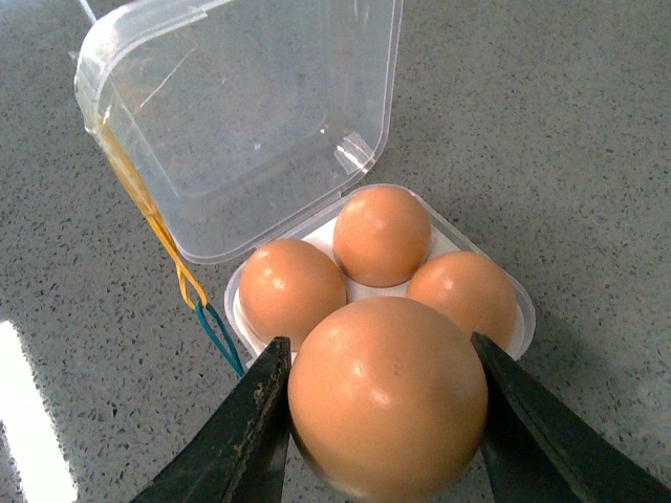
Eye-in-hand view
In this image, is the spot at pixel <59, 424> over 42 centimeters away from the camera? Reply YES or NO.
NO.
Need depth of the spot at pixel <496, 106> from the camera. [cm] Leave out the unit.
28.8
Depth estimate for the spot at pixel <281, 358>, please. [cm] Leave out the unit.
8.9
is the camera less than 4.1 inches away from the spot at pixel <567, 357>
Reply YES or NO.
NO.
